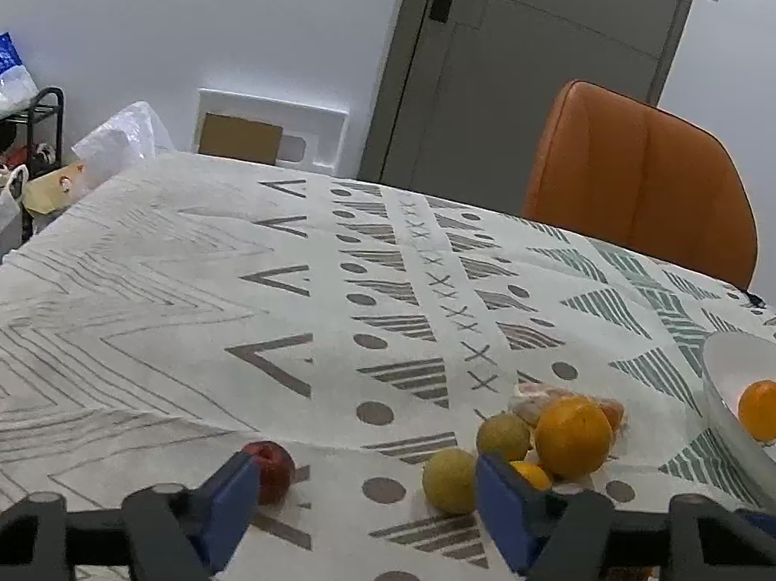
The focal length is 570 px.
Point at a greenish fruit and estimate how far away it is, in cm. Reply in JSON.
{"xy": [450, 480], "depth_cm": 22.4}
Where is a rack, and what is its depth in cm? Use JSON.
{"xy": [59, 125], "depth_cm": 156.0}
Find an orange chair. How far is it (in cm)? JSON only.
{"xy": [643, 179], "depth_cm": 82.4}
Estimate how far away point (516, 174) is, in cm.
175.4
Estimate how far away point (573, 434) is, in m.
0.250
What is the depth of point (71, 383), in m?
0.231
